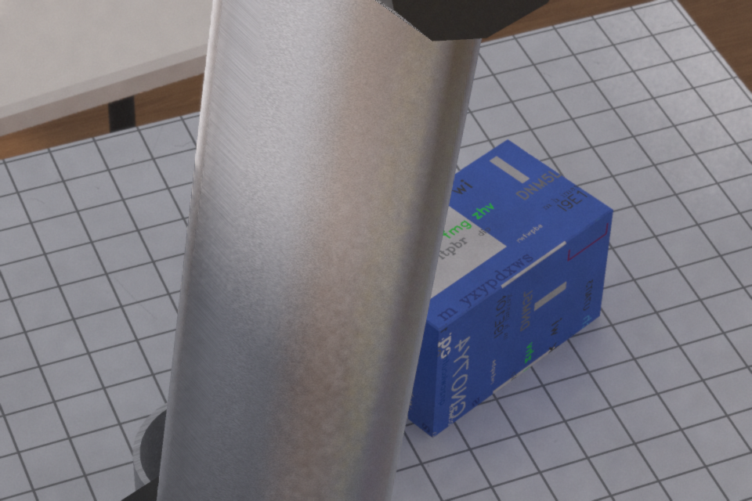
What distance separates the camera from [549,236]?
1144 millimetres

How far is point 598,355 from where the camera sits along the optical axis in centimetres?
119.3

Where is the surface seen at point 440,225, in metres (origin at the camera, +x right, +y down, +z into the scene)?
(0.021, -0.008, 0.767)

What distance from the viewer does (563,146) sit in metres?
1.307

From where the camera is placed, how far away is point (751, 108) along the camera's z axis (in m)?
1.334

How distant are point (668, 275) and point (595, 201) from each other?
93mm

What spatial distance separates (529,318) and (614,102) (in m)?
0.222

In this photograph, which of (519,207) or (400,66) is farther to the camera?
(519,207)

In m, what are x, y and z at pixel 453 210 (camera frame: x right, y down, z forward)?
(0.038, -0.019, 1.156)

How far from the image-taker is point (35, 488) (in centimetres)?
112.1

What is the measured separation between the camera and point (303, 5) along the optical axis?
685 millimetres

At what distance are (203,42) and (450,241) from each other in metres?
0.823

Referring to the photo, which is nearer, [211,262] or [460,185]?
[211,262]

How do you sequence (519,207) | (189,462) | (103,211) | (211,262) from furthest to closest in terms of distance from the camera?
(103,211), (519,207), (189,462), (211,262)

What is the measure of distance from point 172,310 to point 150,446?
17.3 centimetres

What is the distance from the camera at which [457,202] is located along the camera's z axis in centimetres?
116.0

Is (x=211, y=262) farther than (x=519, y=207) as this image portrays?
No

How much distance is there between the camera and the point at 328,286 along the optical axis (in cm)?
74.5

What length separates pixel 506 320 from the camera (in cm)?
114.0

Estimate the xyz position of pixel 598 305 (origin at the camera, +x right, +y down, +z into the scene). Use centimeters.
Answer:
(11.3, 2.8, 120.4)

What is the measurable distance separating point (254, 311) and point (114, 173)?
539 millimetres

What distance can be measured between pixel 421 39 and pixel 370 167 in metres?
0.046

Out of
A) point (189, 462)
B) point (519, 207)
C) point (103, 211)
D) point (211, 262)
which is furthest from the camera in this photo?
point (103, 211)
